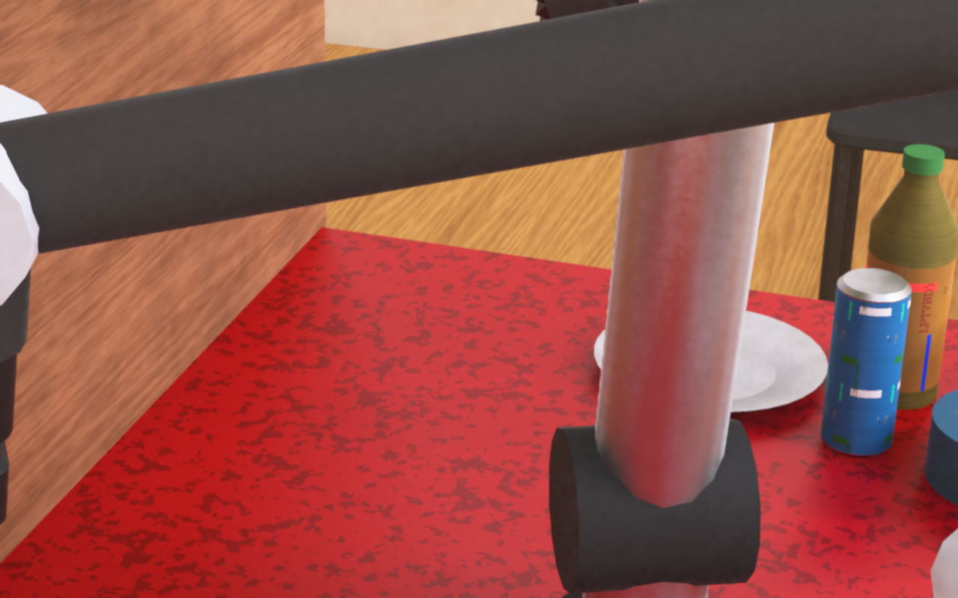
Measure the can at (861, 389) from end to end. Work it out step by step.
Actual size: about 14.0 cm
Opposite edges: (853, 456), (876, 269)
Size in pixels = sqrt((876 - 853)^2 + (456 - 269)^2) = 188 px
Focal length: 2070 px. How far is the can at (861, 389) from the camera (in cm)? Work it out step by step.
Distance from the camera = focal length * actual size / size in pixels = 2070 * 14.0 / 188 = 154.1 cm
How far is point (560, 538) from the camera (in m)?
1.22
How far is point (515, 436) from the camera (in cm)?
154.4
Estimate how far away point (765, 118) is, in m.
0.88
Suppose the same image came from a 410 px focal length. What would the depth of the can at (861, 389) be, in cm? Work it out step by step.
Distance from the camera = focal length * actual size / size in pixels = 410 * 14.0 / 188 = 30.5 cm
